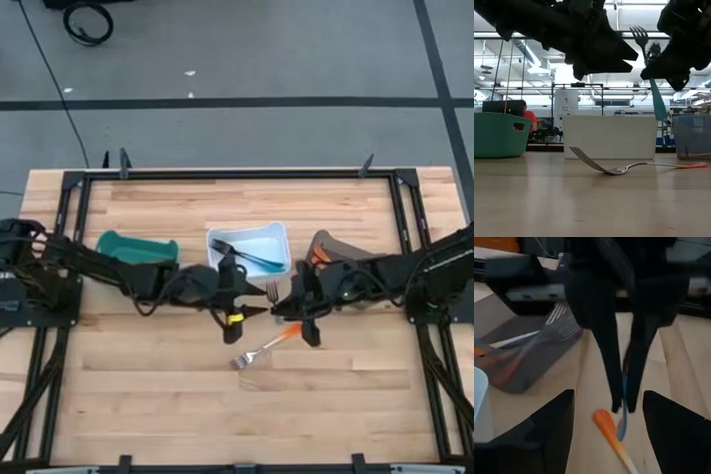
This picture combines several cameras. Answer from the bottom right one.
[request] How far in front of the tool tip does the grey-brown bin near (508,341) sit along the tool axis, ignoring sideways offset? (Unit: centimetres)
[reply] 23.1 centimetres
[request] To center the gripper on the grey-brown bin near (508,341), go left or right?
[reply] left
